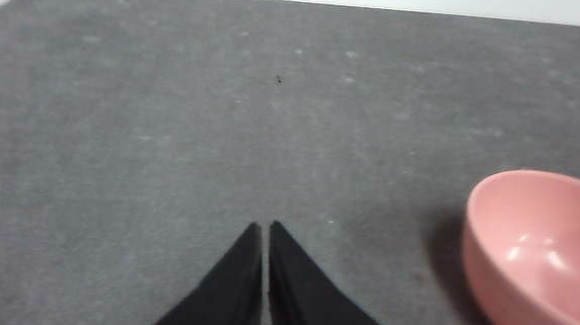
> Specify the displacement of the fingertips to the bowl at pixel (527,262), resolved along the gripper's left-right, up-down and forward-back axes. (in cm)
16.1 to the right, then 10.9 down, then 13.4 forward
